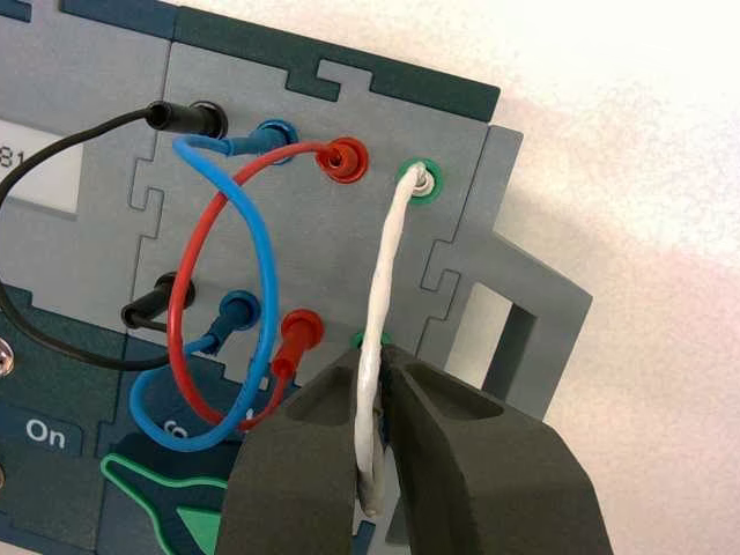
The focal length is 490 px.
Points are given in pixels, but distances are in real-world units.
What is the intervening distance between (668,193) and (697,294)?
5.1 cm

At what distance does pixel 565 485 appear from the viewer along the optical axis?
73mm

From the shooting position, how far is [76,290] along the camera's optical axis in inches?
6.75

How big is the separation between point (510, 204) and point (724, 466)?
0.176 m

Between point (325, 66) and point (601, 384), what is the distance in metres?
0.204

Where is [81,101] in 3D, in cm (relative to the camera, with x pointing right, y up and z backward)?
(-9.5, 5.8, -15.5)

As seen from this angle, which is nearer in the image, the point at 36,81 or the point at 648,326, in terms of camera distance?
the point at 36,81

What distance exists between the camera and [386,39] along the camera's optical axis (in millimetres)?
218

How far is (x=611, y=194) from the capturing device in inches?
9.01

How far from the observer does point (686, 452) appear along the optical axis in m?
0.258

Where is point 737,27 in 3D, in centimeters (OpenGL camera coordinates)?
(15.2, 10.4, -20.9)

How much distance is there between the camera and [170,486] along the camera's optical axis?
160mm

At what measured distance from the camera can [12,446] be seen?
0.189 m

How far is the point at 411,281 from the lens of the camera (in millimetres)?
159

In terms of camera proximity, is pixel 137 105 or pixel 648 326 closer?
pixel 137 105

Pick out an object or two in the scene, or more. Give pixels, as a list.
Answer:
- red wire (197, 249)
- blue wire (265, 253)
- pale display panel (9, 158)

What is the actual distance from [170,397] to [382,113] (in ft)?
0.411

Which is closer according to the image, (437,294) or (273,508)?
(273,508)
